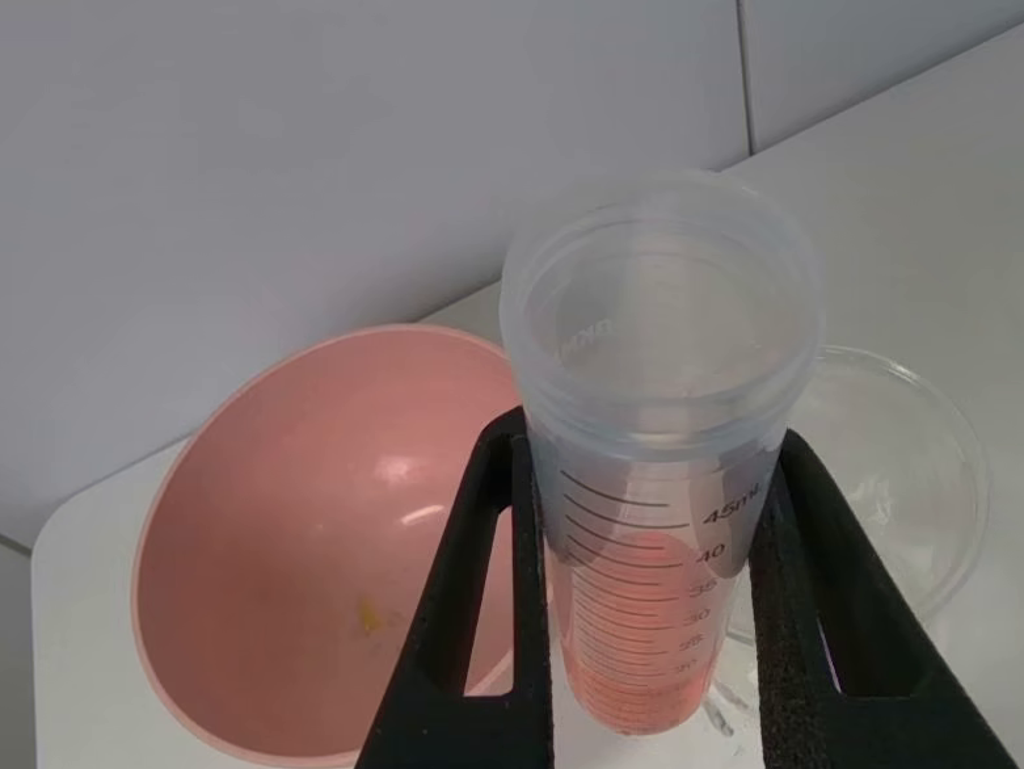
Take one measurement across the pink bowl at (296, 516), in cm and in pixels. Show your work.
Actual span ≈ 14.6 cm
Edge pixels: (204, 740), (393, 326)
Span in pixels = √((393 - 204)² + (740 - 326)²) = 455 px
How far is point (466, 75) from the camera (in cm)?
31.4
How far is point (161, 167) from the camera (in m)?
0.295
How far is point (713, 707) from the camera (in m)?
0.282
